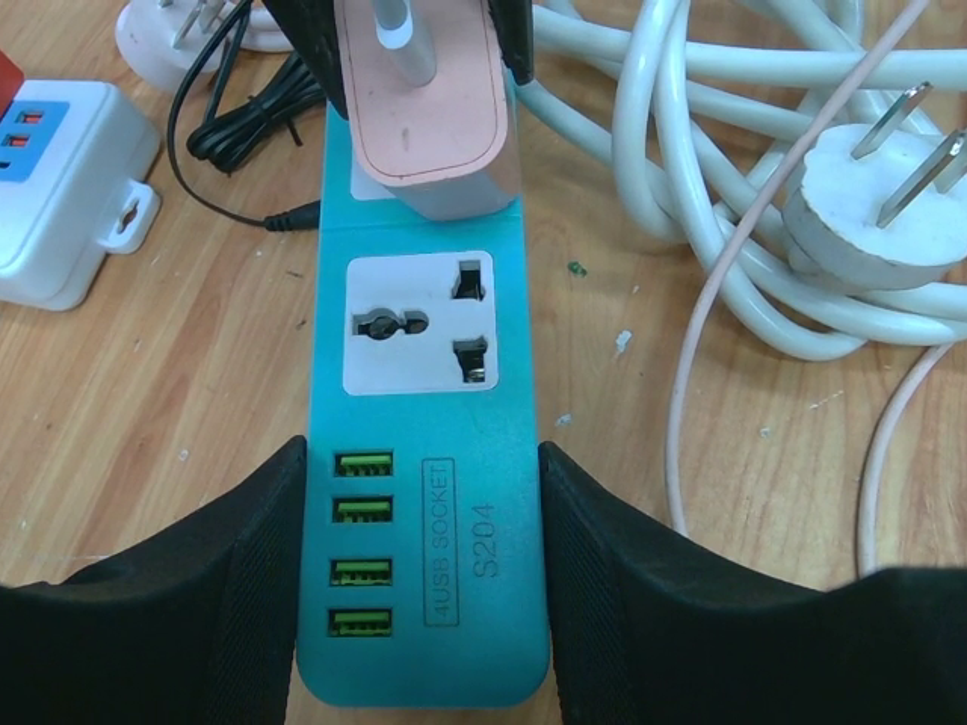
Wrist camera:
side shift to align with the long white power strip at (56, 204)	12.3 cm to the left.
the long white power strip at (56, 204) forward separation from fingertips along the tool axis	9.0 cm.
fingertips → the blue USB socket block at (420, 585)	3.4 cm.
